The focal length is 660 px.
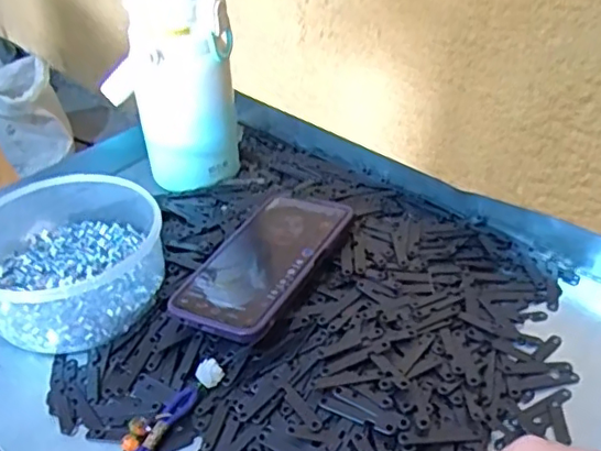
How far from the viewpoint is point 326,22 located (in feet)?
5.295

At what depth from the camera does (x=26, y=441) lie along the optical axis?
1.410ft

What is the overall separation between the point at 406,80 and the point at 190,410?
1244mm

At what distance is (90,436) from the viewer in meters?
0.425

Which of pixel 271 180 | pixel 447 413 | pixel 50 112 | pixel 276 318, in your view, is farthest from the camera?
pixel 50 112

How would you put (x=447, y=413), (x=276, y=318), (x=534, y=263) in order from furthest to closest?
1. (x=534, y=263)
2. (x=276, y=318)
3. (x=447, y=413)

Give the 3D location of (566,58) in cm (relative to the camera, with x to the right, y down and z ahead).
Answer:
(48.2, -30.2, 121.1)

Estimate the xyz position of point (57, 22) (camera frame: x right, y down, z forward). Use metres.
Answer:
(-0.987, -0.824, 2.688)

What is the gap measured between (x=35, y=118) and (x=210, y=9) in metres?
1.838

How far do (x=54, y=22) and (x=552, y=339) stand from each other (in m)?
2.670

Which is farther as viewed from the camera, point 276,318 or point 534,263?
point 534,263

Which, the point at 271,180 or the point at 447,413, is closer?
the point at 447,413

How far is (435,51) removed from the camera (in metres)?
1.434

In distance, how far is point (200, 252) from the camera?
0.552 metres

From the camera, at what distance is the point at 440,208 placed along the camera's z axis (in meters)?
0.591

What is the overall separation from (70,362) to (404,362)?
0.798 ft

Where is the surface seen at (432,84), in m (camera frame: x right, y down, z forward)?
(0.294, -0.316, 1.489)

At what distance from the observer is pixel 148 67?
22.26 inches

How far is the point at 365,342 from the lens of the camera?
0.447m

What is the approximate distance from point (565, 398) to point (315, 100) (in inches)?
56.04

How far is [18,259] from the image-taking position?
0.536 meters

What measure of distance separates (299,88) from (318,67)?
4.09 inches

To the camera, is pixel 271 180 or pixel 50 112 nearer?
pixel 271 180
